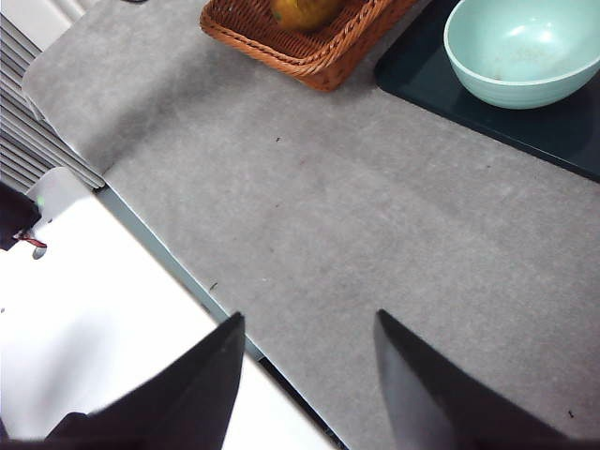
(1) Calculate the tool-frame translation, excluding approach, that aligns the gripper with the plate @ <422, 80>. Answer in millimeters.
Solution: right 106 mm, up 54 mm
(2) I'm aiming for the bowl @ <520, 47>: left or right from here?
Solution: right
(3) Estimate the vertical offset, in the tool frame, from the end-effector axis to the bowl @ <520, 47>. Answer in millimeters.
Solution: up 82 mm
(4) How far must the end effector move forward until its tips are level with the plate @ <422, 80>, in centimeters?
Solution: about 31 cm
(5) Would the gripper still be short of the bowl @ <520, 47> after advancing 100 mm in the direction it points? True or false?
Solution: true
